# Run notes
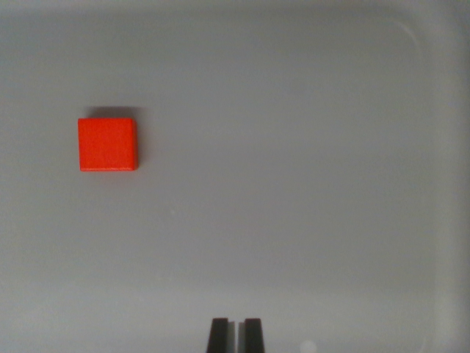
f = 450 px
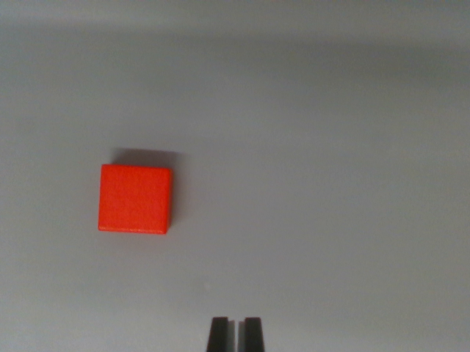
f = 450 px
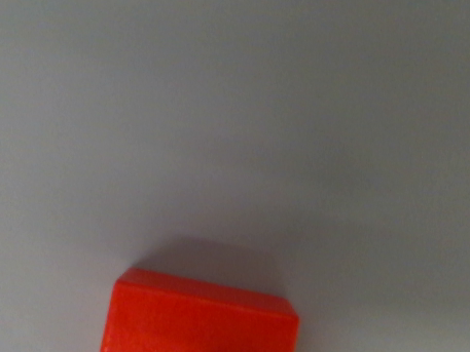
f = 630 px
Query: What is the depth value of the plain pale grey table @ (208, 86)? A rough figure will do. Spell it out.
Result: Sixteen centimetres
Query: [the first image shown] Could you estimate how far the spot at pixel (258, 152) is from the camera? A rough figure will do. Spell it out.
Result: Forty centimetres
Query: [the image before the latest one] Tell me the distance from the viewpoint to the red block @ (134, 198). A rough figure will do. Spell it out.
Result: Twenty-nine centimetres
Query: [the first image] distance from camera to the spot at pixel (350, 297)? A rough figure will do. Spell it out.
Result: Forty-two centimetres
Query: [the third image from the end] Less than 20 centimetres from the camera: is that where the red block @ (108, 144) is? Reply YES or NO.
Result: NO
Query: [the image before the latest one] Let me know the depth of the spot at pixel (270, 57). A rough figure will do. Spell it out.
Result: Thirty-one centimetres
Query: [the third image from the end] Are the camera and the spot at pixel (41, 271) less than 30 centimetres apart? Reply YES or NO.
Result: NO
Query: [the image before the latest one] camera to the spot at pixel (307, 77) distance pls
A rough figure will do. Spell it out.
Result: Thirty-one centimetres
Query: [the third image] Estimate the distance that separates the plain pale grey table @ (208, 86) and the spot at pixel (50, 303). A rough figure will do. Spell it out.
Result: Seven centimetres
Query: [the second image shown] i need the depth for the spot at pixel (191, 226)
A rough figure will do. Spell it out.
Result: Thirty-two centimetres
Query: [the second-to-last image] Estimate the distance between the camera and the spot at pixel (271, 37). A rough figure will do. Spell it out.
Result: Thirty-one centimetres
